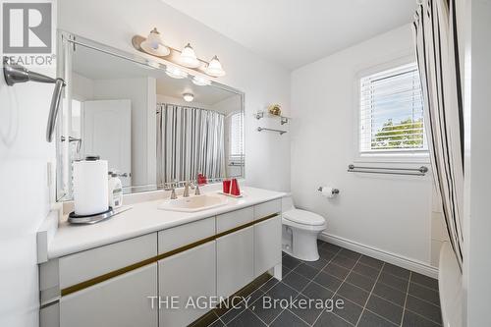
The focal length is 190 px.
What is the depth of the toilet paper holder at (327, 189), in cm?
223.5
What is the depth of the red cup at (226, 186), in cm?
169.0
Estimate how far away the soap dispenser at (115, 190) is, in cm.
113.9
